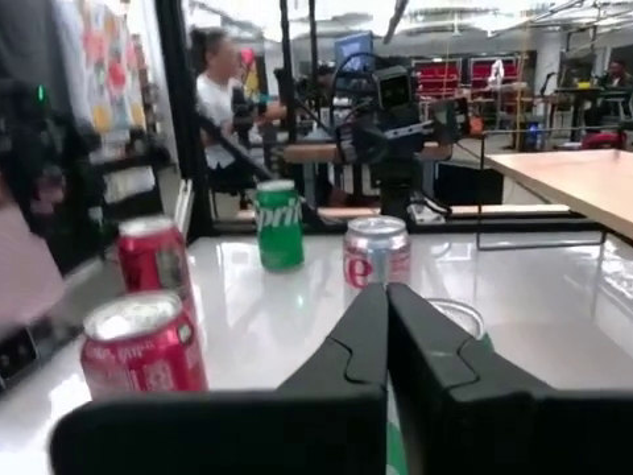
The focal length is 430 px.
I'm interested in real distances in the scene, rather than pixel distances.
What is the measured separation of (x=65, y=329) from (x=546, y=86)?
13.317 feet

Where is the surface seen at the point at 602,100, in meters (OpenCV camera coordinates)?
(2.363, -1.129, 3.353)

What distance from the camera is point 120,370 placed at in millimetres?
241

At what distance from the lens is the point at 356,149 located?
22.59 inches

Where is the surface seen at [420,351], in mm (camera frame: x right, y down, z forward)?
(17, 19, 71)

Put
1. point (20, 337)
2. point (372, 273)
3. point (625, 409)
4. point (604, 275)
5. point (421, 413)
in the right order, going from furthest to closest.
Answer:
point (604, 275), point (20, 337), point (372, 273), point (421, 413), point (625, 409)

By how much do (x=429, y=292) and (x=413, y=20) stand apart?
3386 mm

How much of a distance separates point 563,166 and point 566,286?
153 mm

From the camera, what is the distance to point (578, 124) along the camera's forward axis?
3.41 metres

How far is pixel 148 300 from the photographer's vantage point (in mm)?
285

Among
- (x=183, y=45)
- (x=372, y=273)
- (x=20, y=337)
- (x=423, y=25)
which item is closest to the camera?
(x=372, y=273)

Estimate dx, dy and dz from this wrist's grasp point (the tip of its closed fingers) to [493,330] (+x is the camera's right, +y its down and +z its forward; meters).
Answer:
(0.171, 0.080, 0.333)

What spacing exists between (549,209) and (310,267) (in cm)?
47.9

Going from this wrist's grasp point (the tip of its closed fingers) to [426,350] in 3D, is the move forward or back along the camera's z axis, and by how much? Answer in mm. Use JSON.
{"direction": "back", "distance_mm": 39}

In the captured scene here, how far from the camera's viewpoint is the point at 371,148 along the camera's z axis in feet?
1.85

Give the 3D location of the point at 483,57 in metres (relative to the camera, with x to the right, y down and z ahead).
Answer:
(1.389, -1.494, 3.444)

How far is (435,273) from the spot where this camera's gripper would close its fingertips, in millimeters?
512

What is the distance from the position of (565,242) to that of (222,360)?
577mm

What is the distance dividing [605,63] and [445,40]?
1.41 m

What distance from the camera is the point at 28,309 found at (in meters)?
0.45

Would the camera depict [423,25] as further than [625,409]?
Yes

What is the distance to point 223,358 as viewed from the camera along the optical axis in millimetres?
434

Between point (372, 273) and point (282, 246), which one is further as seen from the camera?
point (282, 246)

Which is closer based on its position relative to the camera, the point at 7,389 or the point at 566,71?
the point at 7,389

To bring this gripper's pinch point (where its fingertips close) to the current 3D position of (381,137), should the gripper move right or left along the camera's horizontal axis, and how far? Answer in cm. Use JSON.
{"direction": "right", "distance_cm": 6.9}

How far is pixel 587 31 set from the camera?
133.37 inches

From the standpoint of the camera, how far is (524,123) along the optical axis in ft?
11.38
